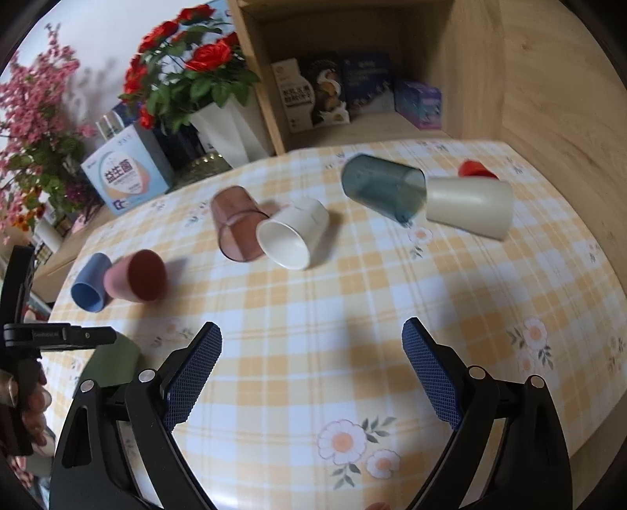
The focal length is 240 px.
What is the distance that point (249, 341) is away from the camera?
0.750ft

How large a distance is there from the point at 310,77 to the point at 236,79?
280 mm

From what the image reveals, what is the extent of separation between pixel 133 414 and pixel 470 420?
10.0cm

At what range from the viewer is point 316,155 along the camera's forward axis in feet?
1.48

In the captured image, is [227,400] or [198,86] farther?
[198,86]

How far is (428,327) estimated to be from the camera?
197 mm

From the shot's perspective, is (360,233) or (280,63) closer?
(360,233)

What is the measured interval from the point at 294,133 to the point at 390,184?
473 millimetres

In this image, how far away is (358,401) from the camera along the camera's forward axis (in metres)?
0.17

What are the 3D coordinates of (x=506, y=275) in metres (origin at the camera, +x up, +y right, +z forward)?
(-0.016, 0.218, 0.203)

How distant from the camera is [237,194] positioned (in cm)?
29.6

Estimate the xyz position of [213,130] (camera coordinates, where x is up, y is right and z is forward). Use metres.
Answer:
(0.271, -0.199, 0.423)

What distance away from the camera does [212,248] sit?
1.097 feet

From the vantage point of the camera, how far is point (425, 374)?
0.275 ft

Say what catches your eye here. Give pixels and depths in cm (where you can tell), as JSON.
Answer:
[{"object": "cream cup", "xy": [468, 206], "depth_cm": 22.4}, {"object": "dark teal cup", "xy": [382, 192], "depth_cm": 26.7}, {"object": "translucent brown cup", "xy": [237, 224], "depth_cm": 25.8}, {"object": "white cup", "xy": [294, 237]}]

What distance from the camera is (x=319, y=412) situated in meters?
0.17

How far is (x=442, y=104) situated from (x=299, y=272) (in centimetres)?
55.7

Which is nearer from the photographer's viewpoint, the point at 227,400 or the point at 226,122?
the point at 227,400
